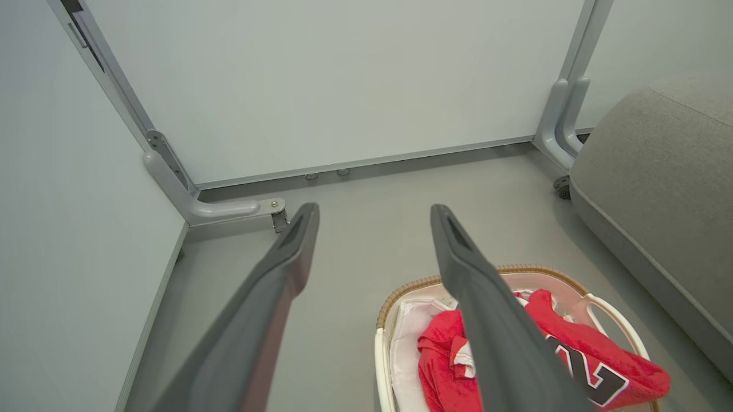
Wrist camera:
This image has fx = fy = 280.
the point at (394, 364) camera depth: 385 mm
the clothing at (440, 355) / the basket at (401, 288) distance: 93 mm
camera depth of the basket at (401, 288): 383 mm
camera-to-clothing at (440, 355) distance: 348 mm
the point at (140, 320) or the point at (90, 217) farther away: the point at (140, 320)
depth difference (the point at (265, 71) farther than the point at (431, 336)): 172 mm
